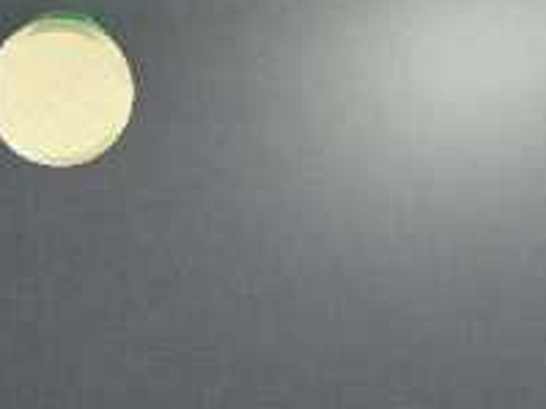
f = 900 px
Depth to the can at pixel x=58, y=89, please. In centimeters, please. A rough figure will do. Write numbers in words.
Thirty-one centimetres
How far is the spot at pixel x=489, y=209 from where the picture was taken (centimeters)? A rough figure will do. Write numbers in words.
Fifty centimetres
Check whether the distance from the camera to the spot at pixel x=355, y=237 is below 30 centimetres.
No
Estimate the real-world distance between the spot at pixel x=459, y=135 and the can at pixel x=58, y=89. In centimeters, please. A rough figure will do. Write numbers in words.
Twenty-four centimetres
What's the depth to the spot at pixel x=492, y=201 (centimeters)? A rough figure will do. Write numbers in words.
Fifty centimetres
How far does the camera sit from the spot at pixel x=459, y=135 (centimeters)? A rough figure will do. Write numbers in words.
Forty-nine centimetres
